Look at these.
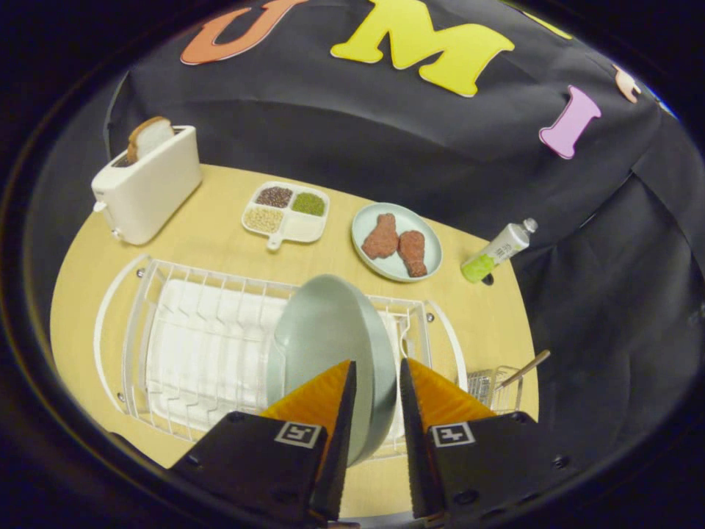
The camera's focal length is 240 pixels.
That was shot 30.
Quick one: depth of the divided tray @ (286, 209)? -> 45.5 centimeters.
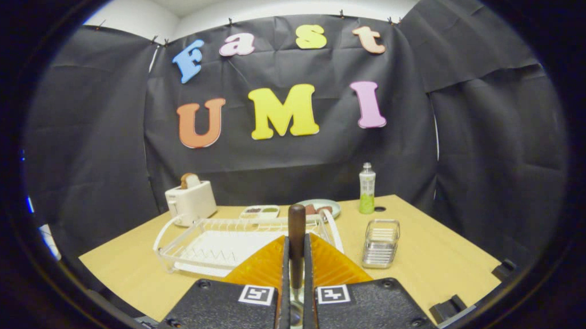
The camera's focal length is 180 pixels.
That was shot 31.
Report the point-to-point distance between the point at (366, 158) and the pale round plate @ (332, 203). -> 36.3 centimeters.
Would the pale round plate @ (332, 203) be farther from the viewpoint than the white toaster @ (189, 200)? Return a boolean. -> True
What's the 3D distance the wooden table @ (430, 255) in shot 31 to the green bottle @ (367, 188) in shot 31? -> 37.8 centimeters.
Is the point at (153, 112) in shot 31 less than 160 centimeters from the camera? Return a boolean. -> True
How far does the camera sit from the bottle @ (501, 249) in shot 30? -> 41.0 centimeters.
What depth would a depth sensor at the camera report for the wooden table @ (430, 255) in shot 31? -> 28.0 centimeters.
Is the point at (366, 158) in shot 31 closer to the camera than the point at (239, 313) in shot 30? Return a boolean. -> False
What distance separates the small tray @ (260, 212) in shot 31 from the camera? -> 71.4 centimeters.
